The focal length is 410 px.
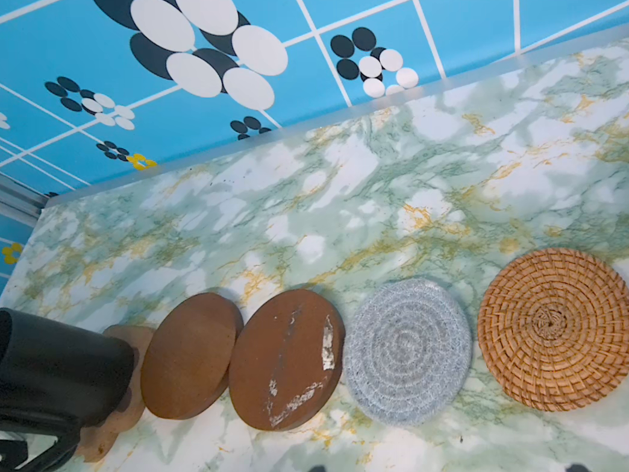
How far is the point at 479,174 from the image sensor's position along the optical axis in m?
0.328

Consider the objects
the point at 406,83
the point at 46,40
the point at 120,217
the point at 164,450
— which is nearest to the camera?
the point at 164,450

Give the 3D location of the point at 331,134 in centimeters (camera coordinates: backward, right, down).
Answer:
(-46.6, 2.4, -10.4)

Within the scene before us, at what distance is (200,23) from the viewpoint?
1.554 ft

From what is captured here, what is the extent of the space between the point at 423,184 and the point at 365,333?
0.136 metres

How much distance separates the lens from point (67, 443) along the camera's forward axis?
404 mm

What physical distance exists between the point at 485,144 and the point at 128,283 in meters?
0.433

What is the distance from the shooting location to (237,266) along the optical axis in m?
0.459

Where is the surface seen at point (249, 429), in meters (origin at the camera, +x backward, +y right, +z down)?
(-0.358, -0.048, 0.150)

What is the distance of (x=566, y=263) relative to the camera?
0.247 meters

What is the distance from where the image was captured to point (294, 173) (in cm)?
47.2

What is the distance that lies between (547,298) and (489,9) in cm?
27.2

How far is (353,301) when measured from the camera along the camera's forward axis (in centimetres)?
34.9

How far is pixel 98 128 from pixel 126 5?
8.36 inches

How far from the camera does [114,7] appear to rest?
1.602 ft

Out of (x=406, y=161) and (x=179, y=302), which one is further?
(x=179, y=302)

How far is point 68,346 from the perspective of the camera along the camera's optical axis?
1.422 feet

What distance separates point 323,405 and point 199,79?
38.4 centimetres

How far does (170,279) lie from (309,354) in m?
0.231

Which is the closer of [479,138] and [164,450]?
[479,138]

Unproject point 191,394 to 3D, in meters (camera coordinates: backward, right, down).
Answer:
(-0.398, -0.099, 0.131)

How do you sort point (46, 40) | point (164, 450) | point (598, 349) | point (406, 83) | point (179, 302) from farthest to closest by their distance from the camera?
point (46, 40)
point (179, 302)
point (406, 83)
point (164, 450)
point (598, 349)

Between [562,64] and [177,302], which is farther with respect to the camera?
[177,302]
